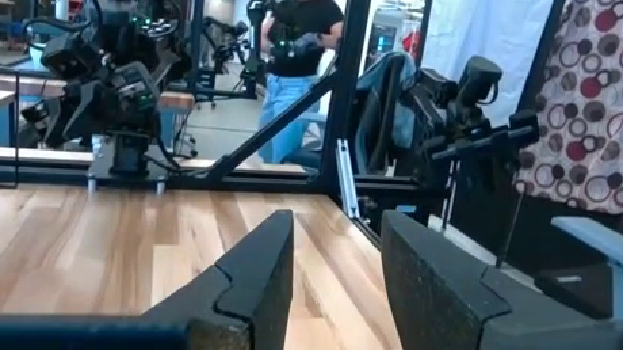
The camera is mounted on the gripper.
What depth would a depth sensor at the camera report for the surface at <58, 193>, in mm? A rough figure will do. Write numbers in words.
Six hundred sixty-seven millimetres
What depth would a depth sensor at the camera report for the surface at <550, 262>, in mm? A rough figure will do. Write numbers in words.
Two thousand twenty-three millimetres
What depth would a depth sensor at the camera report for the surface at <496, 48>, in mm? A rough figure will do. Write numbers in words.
Two thousand two hundred eighty-five millimetres
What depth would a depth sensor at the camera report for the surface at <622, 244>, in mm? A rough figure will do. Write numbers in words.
Nine hundred eleven millimetres
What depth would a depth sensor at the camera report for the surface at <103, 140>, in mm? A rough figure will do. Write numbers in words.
Seven hundred twenty-one millimetres
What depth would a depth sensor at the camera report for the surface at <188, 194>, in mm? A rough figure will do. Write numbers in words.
Seven hundred forty-seven millimetres
